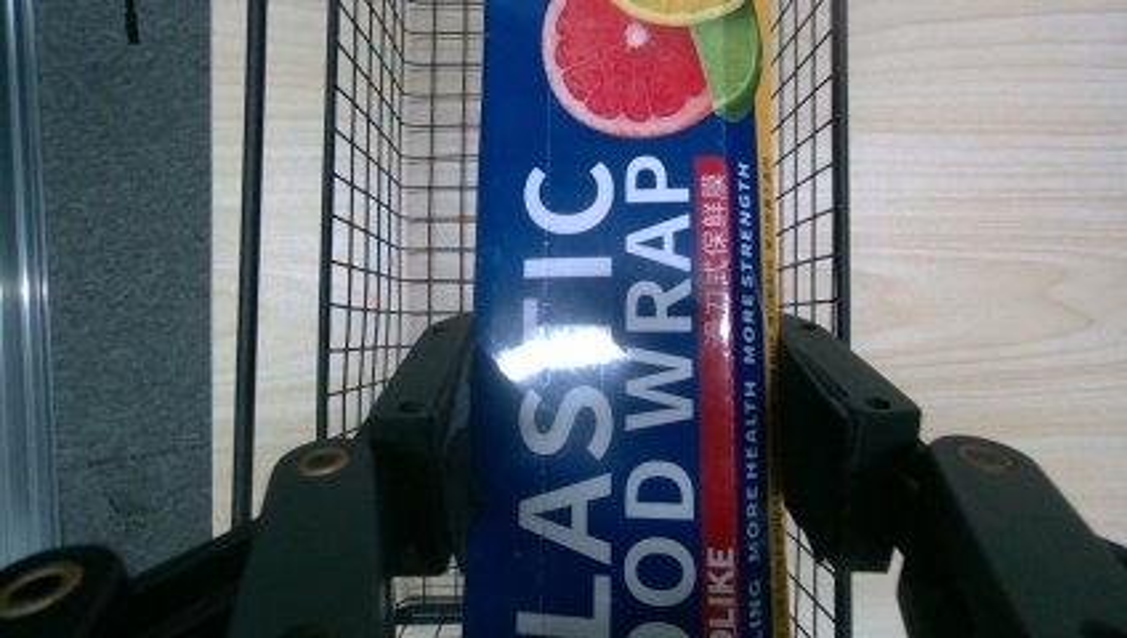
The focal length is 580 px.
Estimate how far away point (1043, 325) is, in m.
0.239
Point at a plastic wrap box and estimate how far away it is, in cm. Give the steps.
Location: (617, 330)
Opposite edges: (474, 319), (777, 319)
Apparent span = 777 − 474 = 303 px
Real span ≈ 4.6 cm
Depth = focal length × real span / apparent span = 580 × 4.6 / 303 = 8.8 cm
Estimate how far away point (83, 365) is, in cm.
87.4
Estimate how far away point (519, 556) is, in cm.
8.4
